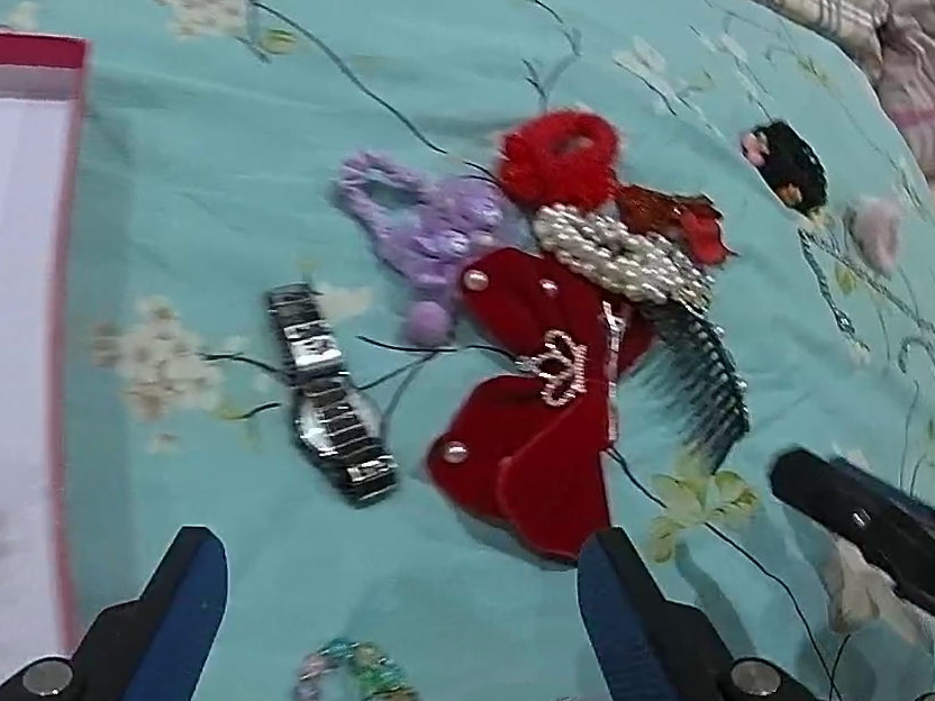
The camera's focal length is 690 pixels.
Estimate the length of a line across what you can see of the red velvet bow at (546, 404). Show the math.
Real size ≈ 5.3 cm
Edges: (463, 404), (609, 404)
Apparent size = 609 - 463 = 146 px
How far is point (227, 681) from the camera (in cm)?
17.8
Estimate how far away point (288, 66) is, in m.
0.294
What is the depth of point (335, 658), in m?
0.194
